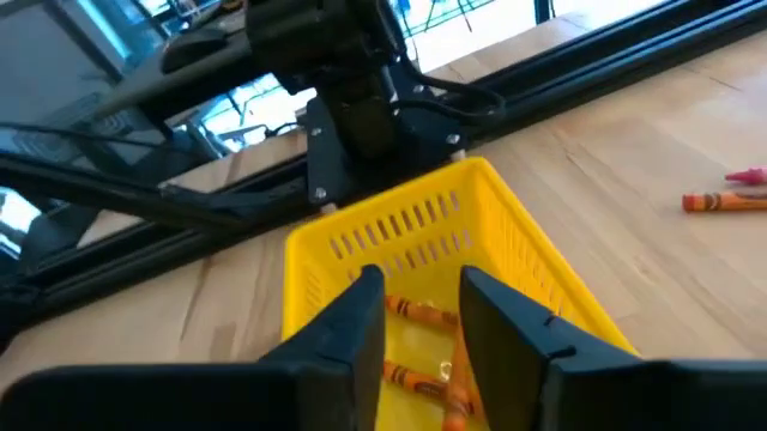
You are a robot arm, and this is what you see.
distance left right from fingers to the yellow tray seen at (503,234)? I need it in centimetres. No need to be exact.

4 cm to the right

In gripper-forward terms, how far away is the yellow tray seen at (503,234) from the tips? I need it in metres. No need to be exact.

0.08 m

